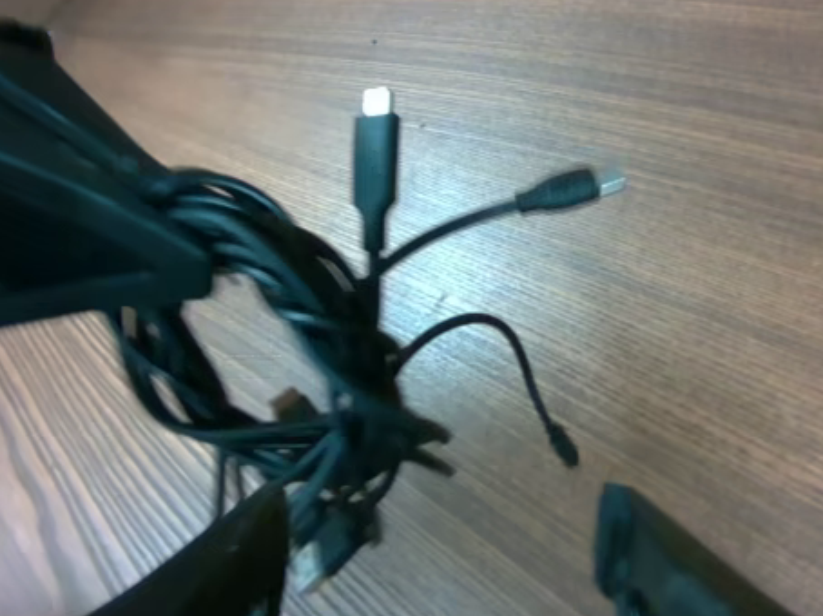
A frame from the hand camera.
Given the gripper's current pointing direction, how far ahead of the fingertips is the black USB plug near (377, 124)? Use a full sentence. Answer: Along the gripper's pointing direction, the black USB plug near (377, 124) lies ahead of the fingertips by 8.0 cm.
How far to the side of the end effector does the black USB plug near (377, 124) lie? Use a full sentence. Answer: In the left-right direction, the black USB plug near (377, 124) is displaced from the claw by 1.9 cm left.
